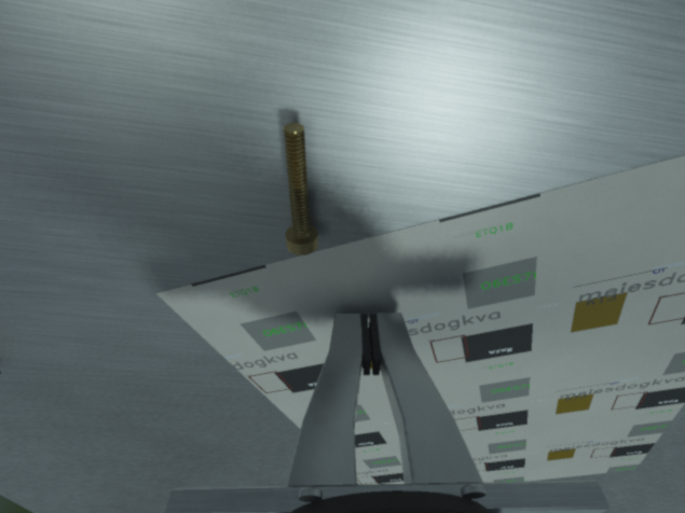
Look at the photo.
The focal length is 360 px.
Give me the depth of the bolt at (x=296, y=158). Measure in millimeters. 85 millimeters, roughly.
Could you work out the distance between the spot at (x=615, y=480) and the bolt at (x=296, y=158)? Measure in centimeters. My estimate is 38.2 centimeters.
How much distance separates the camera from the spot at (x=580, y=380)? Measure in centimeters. Estimated at 17.8 centimeters.
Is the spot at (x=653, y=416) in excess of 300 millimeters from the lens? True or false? false
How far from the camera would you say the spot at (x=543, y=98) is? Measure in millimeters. It's about 83 millimeters away.
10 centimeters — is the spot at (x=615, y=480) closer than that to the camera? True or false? false
